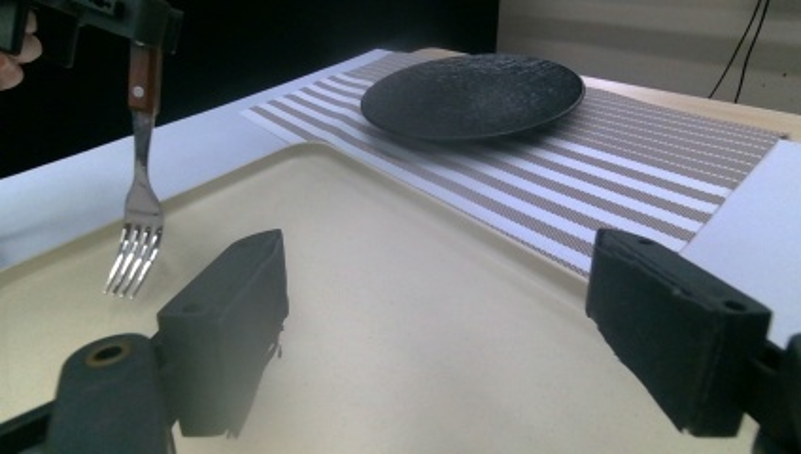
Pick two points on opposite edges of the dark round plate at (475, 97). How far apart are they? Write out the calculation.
True size ≈ 20.2 cm
Edge pixels: (363, 97), (582, 97)
Size in pixels = 582 − 363 = 219 px
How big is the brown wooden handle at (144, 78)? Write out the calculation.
True size ≈ 3.2 cm
Edge pixels: (143, 110), (146, 47)
Size in pixels = √((146 − 143)² + (110 − 47)²) = 63 px
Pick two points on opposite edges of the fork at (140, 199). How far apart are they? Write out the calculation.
True size ≈ 14.7 cm
Edge pixels: (130, 298), (157, 47)
Size in pixels = √((157 − 130)² + (298 − 47)²) = 252 px
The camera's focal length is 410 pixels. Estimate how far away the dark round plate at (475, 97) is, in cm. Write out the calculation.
Depth = focal length × true size / size in pixels = 410 × 20.2 / 219 = 37.8 cm
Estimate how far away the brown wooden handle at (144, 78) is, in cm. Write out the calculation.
Depth = focal length × true size / size in pixels = 410 × 3.2 / 63 = 20.8 cm
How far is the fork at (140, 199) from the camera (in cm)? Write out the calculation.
Depth = focal length × true size / size in pixels = 410 × 14.7 / 252 = 23.9 cm
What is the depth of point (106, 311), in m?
0.241
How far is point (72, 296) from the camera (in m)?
0.255
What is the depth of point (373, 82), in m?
0.500
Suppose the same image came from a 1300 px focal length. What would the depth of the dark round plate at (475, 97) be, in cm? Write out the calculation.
Depth = focal length × true size / size in pixels = 1300 × 20.2 / 219 = 119.9 cm
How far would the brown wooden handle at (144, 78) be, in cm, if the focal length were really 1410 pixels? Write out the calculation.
Depth = focal length × true size / size in pixels = 1410 × 3.2 / 63 = 71.6 cm
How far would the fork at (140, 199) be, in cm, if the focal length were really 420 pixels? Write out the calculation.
Depth = focal length × true size / size in pixels = 420 × 14.7 / 252 = 24.5 cm
